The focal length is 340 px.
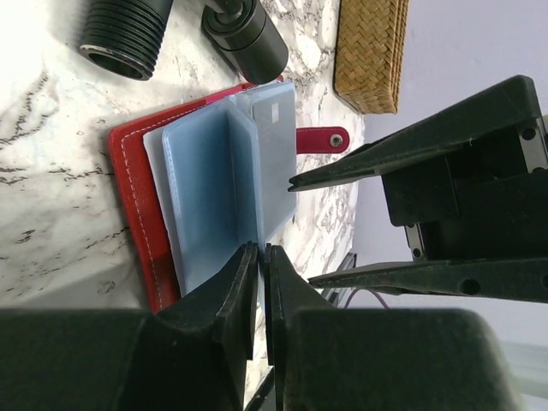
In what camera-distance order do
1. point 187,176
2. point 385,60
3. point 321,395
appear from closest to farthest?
1. point 321,395
2. point 187,176
3. point 385,60

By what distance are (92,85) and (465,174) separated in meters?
0.189

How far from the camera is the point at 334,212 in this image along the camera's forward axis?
20.04 inches

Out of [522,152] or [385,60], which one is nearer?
[522,152]

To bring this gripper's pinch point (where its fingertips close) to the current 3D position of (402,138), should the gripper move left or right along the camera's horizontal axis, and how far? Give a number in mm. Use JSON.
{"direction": "right", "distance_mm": 73}

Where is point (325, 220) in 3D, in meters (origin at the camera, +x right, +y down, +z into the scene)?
(0.066, 0.015, 0.454)

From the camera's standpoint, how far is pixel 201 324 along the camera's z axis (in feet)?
0.217

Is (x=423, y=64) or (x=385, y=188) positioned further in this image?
(x=423, y=64)

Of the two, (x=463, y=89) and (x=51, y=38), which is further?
(x=463, y=89)

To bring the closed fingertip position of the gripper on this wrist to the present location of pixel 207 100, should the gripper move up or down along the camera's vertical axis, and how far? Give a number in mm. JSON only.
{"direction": "up", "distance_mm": 70}

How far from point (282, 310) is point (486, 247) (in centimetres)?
15.5

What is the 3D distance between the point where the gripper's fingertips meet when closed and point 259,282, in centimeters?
1.3

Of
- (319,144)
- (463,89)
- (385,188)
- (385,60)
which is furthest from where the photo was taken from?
(463,89)

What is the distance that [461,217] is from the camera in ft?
0.627

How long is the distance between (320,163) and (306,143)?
0.451 feet

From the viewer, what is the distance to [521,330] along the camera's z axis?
0.675 meters

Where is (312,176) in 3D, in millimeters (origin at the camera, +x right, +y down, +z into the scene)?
(20, -18, 185)

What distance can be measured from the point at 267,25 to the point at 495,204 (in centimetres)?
14.6

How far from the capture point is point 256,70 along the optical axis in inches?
6.50

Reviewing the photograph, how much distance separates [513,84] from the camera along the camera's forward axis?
0.499 ft

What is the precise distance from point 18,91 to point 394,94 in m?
0.514

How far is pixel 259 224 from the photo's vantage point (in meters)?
0.139

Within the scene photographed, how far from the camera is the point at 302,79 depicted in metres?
0.287

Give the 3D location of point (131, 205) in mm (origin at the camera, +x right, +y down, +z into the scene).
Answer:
(-51, -2, 118)

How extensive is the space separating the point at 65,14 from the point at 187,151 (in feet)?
0.183

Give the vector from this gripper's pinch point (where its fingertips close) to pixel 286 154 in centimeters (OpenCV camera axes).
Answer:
(1.3, -5.5, 7.4)

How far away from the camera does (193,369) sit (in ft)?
0.181
